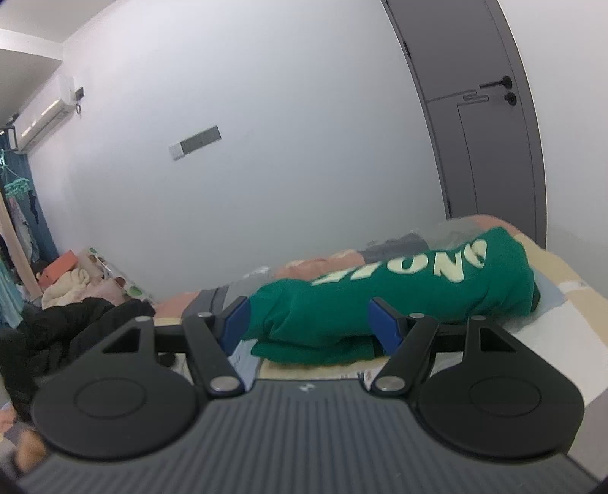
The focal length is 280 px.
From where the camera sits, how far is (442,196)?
69.99 inches

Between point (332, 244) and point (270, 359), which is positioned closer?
point (270, 359)

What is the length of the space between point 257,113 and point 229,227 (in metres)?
0.745

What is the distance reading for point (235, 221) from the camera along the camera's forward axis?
68.87 inches

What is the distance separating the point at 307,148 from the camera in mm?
1644

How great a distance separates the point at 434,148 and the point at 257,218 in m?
1.249

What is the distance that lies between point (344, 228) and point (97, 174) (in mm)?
1815

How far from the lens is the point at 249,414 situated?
0.048 meters

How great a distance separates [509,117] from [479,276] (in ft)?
3.404

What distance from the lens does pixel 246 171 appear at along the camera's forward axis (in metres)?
1.659

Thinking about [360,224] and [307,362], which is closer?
[307,362]

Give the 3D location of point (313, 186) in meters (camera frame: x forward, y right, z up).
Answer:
(1.719, 0.026, 0.345)

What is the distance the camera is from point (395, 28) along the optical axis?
139.4 cm

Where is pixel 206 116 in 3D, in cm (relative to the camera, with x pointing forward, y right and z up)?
(153.0, -63.6, 78.3)

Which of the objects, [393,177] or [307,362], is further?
[393,177]

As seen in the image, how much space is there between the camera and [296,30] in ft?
4.612

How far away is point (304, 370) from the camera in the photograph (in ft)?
1.389
